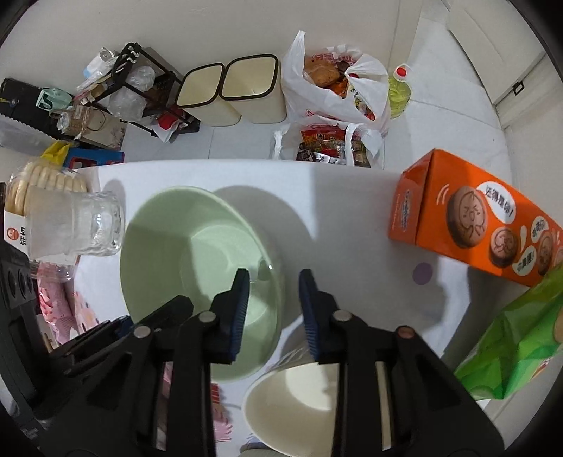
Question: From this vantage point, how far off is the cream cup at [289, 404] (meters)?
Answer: 0.142

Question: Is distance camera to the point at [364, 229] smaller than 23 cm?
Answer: yes

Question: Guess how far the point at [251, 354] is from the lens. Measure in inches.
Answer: 4.1

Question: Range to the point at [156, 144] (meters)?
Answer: 1.081

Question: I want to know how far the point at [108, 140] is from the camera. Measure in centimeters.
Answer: 106.4

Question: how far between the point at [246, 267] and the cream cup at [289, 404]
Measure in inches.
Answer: 5.4

